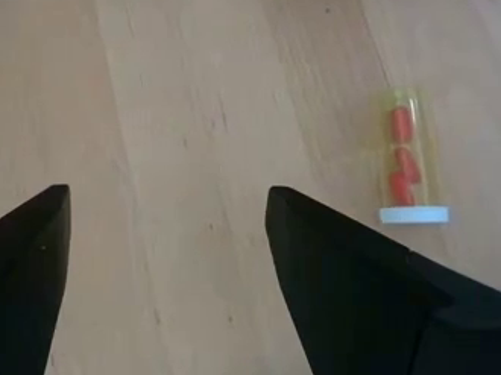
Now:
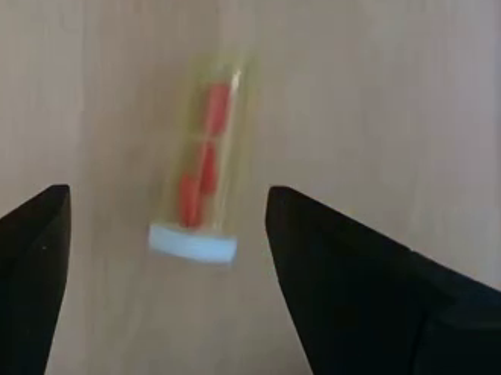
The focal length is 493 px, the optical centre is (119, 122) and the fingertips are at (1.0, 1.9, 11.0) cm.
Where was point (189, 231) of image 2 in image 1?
[407, 207]
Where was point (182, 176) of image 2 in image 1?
[391, 175]
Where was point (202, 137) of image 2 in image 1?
[397, 146]
